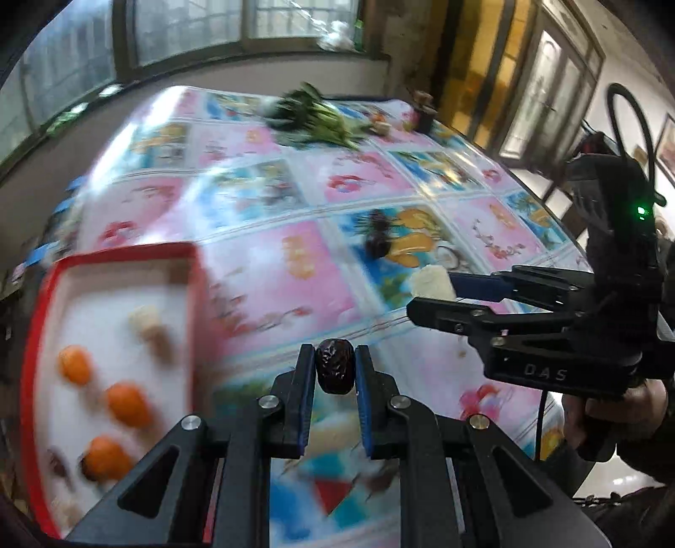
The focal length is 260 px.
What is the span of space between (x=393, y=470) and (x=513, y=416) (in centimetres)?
11.6

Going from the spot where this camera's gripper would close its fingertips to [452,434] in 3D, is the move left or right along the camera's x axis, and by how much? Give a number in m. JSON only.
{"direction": "right", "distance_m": 0.037}

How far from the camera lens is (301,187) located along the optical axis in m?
0.303

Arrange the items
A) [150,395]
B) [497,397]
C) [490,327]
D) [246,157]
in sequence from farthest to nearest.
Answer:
[246,157] > [497,397] > [150,395] > [490,327]

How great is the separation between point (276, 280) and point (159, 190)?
0.224 m

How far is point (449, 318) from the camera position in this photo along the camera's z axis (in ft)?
0.431

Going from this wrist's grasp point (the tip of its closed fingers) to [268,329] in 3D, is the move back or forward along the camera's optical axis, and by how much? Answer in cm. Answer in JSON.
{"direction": "forward", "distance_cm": 6.5}

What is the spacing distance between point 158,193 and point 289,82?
44.23 inches

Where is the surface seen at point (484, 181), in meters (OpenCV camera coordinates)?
(0.262, -0.182, 0.376)

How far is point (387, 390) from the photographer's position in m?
0.089

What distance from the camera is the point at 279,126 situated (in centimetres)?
40.5

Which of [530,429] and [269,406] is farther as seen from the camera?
[530,429]

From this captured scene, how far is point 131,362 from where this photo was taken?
15.6 centimetres

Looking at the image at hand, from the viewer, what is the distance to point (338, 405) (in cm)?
16.6

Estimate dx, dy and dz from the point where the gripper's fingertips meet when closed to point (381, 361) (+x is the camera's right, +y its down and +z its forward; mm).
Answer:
(35, 23, 58)

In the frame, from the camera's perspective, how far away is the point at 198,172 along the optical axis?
1.017ft

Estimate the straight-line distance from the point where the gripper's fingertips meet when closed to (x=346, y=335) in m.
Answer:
0.068

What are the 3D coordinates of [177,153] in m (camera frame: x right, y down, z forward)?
(-0.238, -0.199, 0.305)

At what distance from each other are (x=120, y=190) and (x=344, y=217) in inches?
12.06

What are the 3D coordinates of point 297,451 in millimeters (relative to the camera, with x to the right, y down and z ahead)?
(-11, 49, 65)

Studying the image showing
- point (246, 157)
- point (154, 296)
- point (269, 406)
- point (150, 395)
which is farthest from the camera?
point (246, 157)

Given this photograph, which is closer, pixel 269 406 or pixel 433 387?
pixel 269 406

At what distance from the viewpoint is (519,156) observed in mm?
2144

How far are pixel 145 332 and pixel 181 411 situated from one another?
0.064 metres

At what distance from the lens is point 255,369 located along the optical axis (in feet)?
0.575

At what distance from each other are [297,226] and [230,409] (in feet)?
0.601

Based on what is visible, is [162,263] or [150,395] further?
[162,263]
